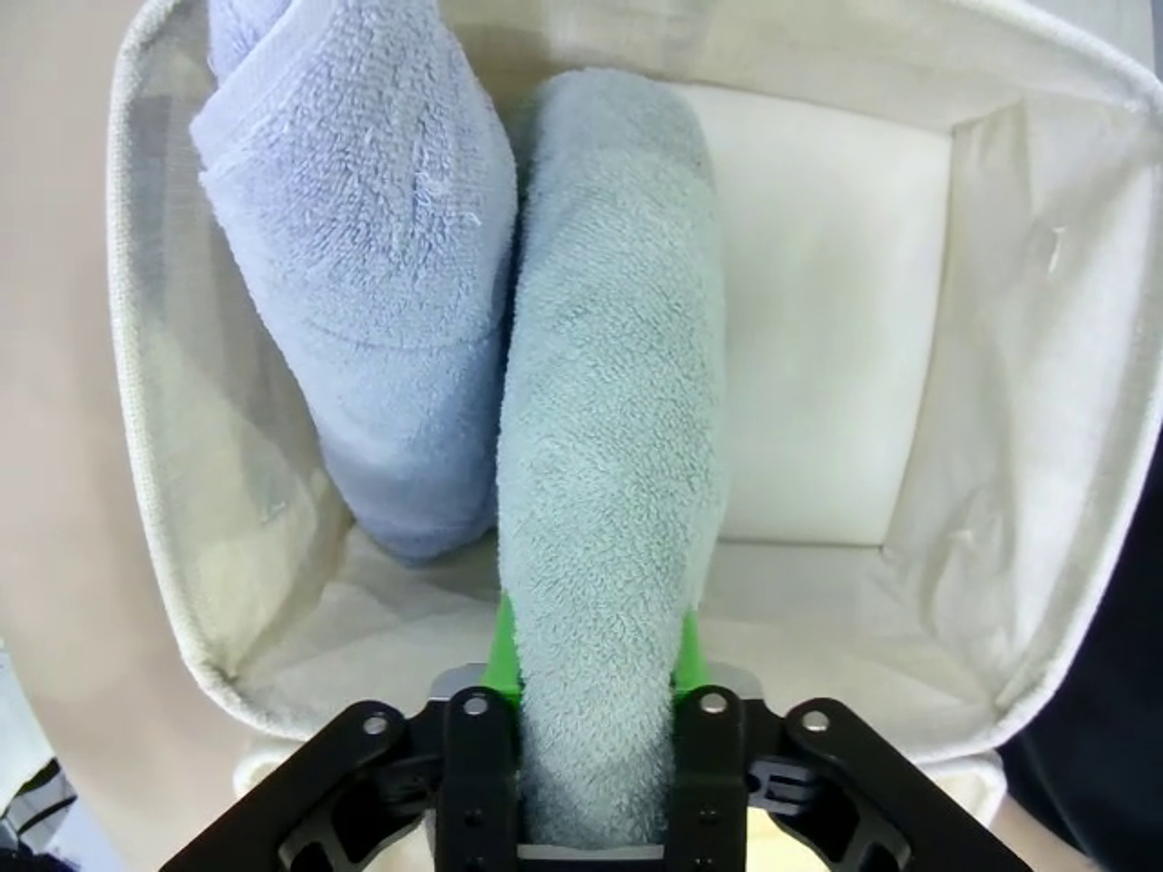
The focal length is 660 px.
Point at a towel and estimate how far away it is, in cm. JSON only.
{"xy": [611, 482], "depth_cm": 12.3}
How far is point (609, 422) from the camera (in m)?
0.128
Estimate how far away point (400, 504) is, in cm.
22.6
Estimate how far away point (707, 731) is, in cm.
9.5
